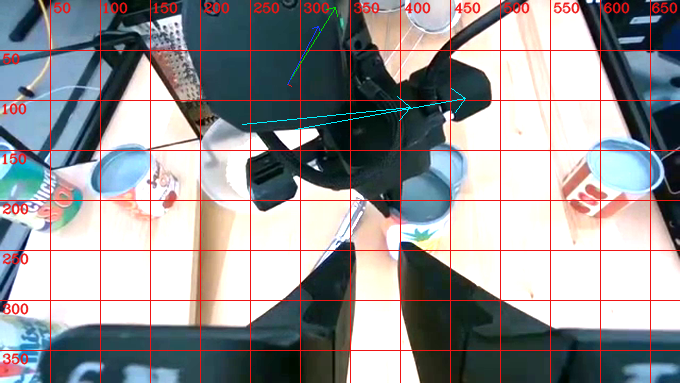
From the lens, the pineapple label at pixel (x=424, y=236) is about 31 centimetres away.
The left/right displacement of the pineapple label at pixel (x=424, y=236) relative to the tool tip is 6 centimetres to the right.
